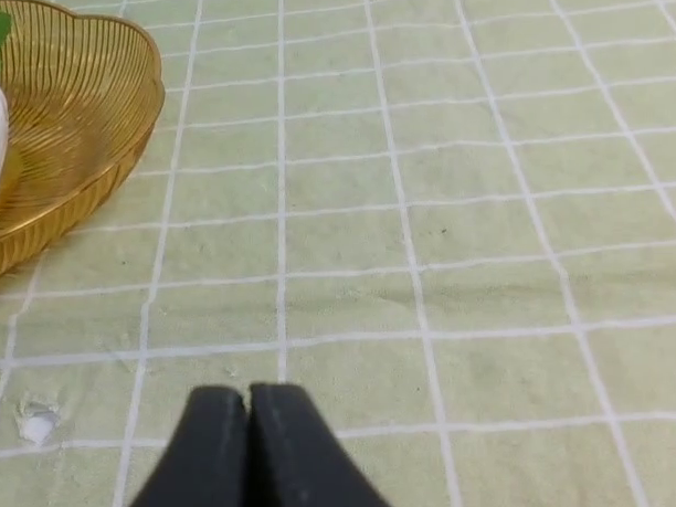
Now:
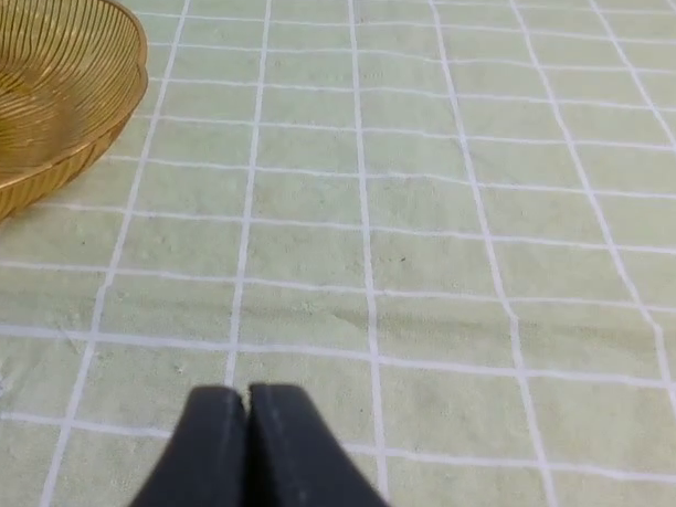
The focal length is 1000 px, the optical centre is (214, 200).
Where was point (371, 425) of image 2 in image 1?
[430, 403]
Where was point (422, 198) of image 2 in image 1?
[456, 166]
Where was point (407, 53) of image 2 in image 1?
[424, 22]
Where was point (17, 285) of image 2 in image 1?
[63, 314]
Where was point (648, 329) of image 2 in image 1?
out of view
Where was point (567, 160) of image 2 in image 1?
[601, 104]
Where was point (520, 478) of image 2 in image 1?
[589, 435]
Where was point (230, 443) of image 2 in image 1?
on the gripper
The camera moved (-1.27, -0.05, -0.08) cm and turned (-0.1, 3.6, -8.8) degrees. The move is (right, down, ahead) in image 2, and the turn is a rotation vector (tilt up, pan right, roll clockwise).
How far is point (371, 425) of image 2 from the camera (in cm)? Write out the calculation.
Match in image 1: (430, 403)
Lens distortion: small
Corrected for the turn = (430, 403) rotated by (0.1, -3.6, 8.8) degrees = (332, 425)
Shift in x = 332 - 371 = -39 px
Pixels from centre = 332 - 214 = 118 px
Depth = (focal length × move right - pixels from centre × move ahead) / shift = (1000 × (-1.27) - 118 × (-0.08)) / (-39) = (-1270 - (-9.44)) / (-39) = -1260.56 / (-39) = 32.3 cm
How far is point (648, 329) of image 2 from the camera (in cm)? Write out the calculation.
Match in image 1: out of view, so can't triangulate
Depth by eye ≈ 35.5 cm
